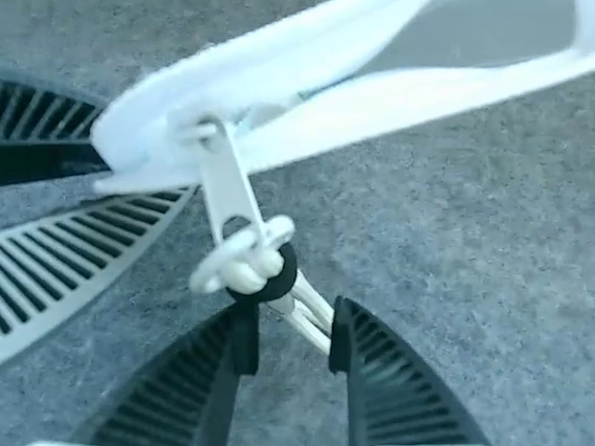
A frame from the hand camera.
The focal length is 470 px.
Query: I need the actual distance from the spot at column 416, row 379 to the spot at column 492, row 293, not the on-screen one. I need it in cm. Digits only.
Result: 15
Query: delta depth the spot at column 23, row 215 vs the spot at column 343, row 18? I need it in cm. Digits only.
Result: 16
Query: what's the real distance the spot at column 557, row 129 to the spot at column 306, row 271
I need it in cm. Digits only.
Result: 18
Query: how far the spot at column 343, row 18 from the spot at column 23, row 215
I need it in cm. Digits only.
Result: 23
Query: the depth at the spot at column 416, row 379? I need it in cm. Digits only.
Result: 10
Query: What distance is the spot at column 492, row 293 from the camera at? I need it in cm. Digits only.
Result: 23
Query: How much extra depth does the spot at column 557, row 129 have over the spot at column 333, row 27? I need it in cm. Digits only.
Result: 19
Query: What depth would a depth sensor at the camera report for the spot at column 306, row 271? I need it in cm. Digits only.
Result: 24
